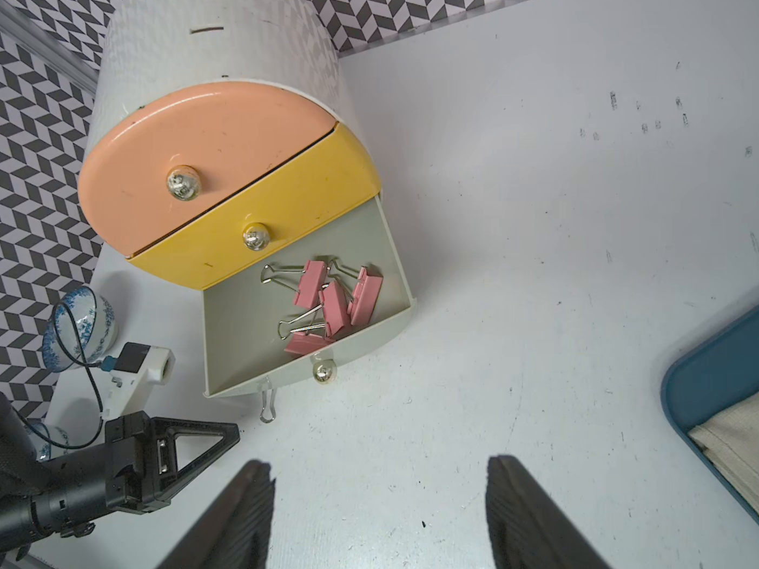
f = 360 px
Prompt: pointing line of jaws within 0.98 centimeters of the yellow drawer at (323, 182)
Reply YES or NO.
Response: NO

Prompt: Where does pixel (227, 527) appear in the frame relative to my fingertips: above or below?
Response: Below

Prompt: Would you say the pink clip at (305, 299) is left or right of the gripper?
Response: Left

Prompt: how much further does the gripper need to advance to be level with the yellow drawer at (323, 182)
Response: Roughly 23.4 centimeters

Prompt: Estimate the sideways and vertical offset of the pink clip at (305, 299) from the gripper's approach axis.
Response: Left 4.8 centimeters, then down 11.9 centimeters

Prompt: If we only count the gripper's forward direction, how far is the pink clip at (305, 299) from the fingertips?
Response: Roughly 26.5 centimeters

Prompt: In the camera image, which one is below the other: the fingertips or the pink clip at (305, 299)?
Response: The fingertips

